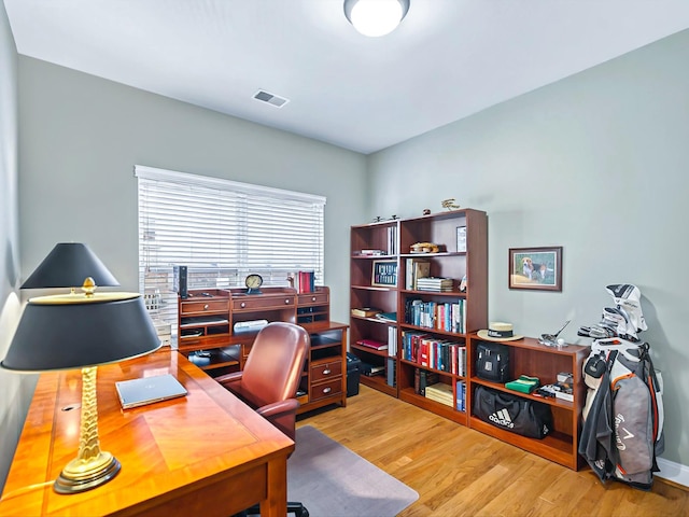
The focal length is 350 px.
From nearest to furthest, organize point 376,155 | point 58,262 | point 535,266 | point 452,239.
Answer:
point 58,262 < point 535,266 < point 452,239 < point 376,155

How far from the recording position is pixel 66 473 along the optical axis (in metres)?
0.98

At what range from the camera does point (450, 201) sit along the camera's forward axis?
319cm

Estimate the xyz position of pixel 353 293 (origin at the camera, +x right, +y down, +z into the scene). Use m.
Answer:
(0.11, 0.42, 4.25)

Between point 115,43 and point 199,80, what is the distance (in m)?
0.57

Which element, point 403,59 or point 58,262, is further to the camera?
point 403,59

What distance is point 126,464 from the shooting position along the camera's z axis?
1.08m

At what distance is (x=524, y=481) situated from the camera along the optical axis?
2.22 m

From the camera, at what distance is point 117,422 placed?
136 centimetres

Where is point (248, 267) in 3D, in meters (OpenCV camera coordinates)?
(-0.97, 0.09, 3.51)

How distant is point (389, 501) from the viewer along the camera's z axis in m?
2.03

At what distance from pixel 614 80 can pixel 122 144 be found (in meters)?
3.73

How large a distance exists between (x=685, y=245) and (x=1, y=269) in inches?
151

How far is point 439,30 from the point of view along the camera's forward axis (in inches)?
85.0

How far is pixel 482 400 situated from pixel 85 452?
107 inches

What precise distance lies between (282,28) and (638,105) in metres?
2.43

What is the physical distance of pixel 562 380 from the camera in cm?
257

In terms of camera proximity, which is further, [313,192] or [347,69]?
[313,192]

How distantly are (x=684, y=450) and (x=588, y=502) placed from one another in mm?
773

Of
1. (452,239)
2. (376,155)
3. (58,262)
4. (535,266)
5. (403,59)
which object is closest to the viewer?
(58,262)

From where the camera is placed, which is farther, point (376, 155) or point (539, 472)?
point (376, 155)

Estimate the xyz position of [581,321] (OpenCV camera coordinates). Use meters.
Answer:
(1.78, 0.47, 2.62)

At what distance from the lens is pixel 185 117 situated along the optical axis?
311cm
